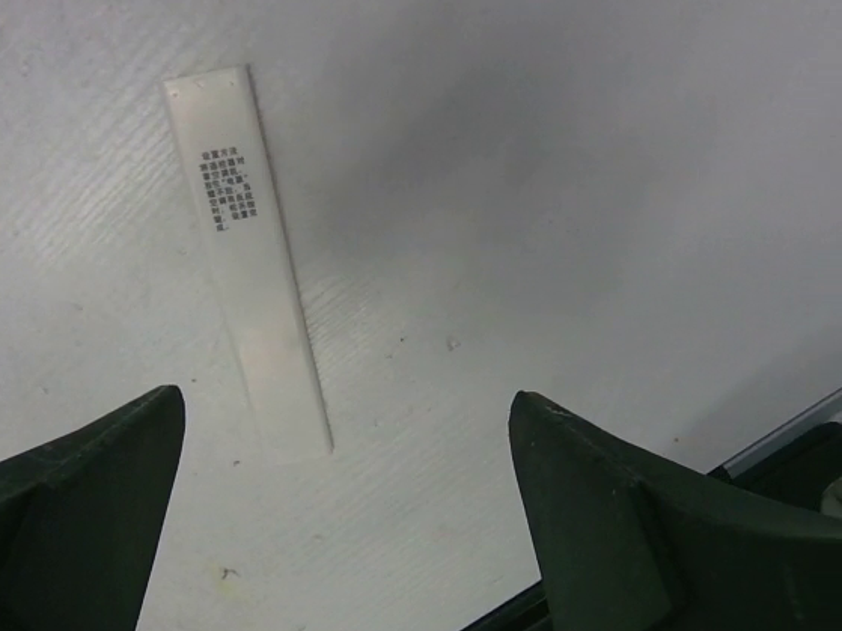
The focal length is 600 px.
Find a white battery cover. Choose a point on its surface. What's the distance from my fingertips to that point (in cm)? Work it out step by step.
Where the fingertips would meet: at (345, 401), depth ≈ 14.9 cm
White battery cover: at (247, 238), depth ≈ 20.8 cm
Forward = object depth − fingertip depth = 20.8 − 14.9 = 5.9 cm
Right of the fingertips ≈ -3.5 cm
Down from the fingertips ≈ -4.9 cm
Distance = √(forward² + right² + down²) = √(5.9² + (-3.5)² + (-4.9)²) = 8.4 cm
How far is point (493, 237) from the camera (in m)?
0.215
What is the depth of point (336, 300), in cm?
22.1
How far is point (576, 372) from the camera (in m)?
0.240
